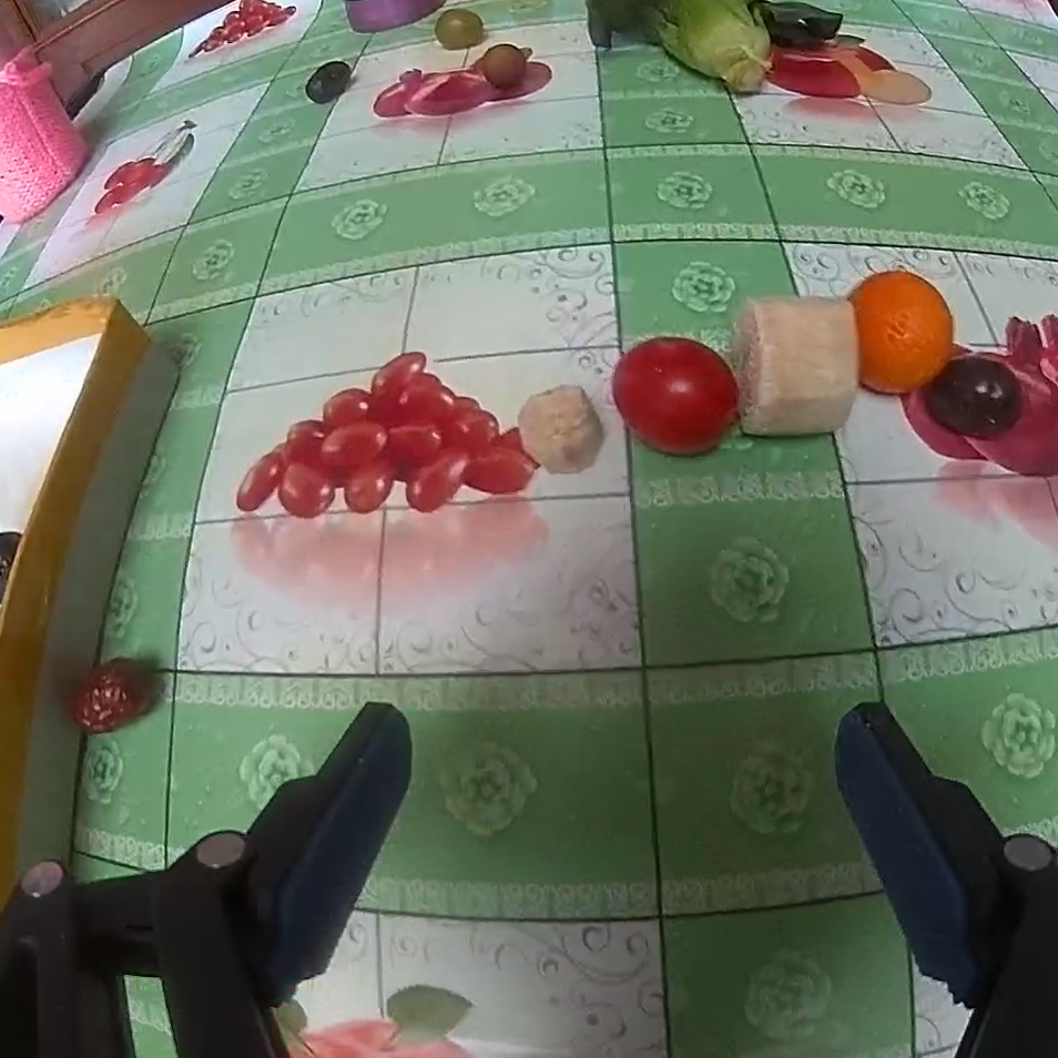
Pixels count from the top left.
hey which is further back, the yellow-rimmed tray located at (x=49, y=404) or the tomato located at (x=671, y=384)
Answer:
the yellow-rimmed tray
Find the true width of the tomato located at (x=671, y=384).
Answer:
31 mm
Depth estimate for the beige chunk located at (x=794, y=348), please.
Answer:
157 mm
